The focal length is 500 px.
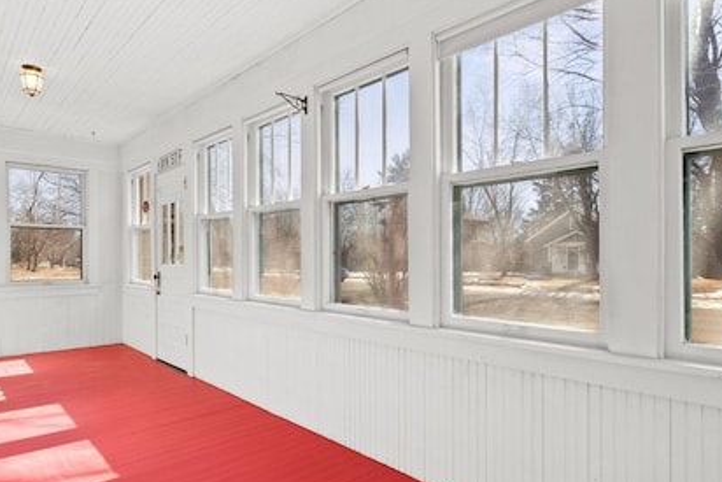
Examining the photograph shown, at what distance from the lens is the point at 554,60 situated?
2.44 m

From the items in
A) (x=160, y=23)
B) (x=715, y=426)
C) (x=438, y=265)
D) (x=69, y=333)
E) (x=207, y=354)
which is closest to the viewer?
(x=715, y=426)

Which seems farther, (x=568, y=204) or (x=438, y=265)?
(x=438, y=265)

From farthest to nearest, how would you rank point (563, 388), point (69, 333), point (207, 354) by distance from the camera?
point (69, 333), point (207, 354), point (563, 388)

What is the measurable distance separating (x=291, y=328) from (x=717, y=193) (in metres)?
2.75

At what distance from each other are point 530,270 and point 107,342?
6335 millimetres

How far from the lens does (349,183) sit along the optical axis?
3465mm

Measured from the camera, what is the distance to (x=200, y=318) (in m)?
5.00

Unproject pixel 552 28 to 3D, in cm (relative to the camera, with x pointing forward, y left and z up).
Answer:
(245, -90, 100)

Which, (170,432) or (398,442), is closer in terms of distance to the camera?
(398,442)

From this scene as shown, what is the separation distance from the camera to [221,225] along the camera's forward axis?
16.0ft

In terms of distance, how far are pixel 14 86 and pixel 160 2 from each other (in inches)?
98.9

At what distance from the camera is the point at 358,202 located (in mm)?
3426

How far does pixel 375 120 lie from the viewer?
10.8ft

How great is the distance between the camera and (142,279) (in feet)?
21.9

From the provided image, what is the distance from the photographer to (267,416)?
3.89m

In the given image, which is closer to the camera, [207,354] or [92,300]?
[207,354]

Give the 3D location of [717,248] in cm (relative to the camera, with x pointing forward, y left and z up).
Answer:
(197, -133, -3)

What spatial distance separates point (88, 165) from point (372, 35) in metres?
5.28

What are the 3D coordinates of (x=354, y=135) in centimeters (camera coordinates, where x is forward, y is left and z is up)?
(346, 5, 72)

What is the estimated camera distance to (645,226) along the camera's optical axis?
80.6 inches

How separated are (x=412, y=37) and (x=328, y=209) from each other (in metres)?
1.27

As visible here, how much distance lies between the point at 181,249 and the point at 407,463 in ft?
11.8
